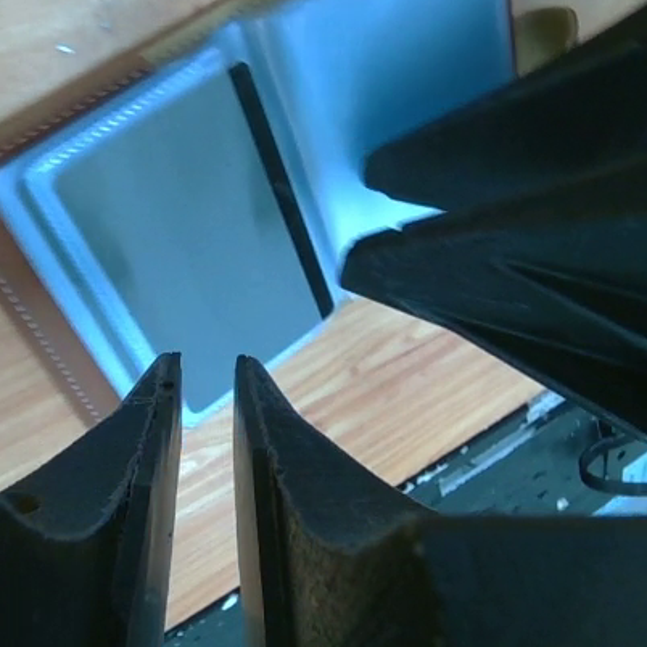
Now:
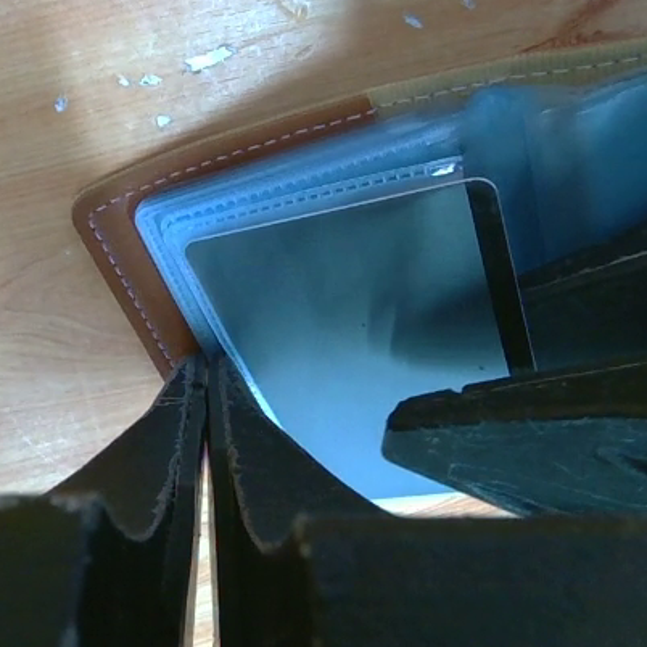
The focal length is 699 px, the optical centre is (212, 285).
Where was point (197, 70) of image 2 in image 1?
out of view
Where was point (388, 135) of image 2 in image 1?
[59, 143]
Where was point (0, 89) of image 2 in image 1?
out of view
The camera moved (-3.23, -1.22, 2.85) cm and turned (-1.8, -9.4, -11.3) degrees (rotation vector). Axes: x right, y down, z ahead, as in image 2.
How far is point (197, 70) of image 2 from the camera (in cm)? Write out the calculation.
Match in image 1: out of view, so can't triangulate
Depth ≈ 12.1 cm
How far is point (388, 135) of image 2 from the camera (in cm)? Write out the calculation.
Match in image 1: (59, 143)
Lens distortion: small
With the camera's turn undone = (59, 143) rotated by (1.8, 9.4, 11.3) degrees = (207, 107)
Shift in x = 207 - 388 = -181 px
Pixels from centre = 207 - 212 = -5 px
Depth = (focal length · move right - pixels from centre · move ahead) / shift = (699 · (-3.23) - (-5) · 2.85) / (-181) = (-2257.77 - (-14.25)) / (-181) = -2243.52 / (-181) = 12.4 cm
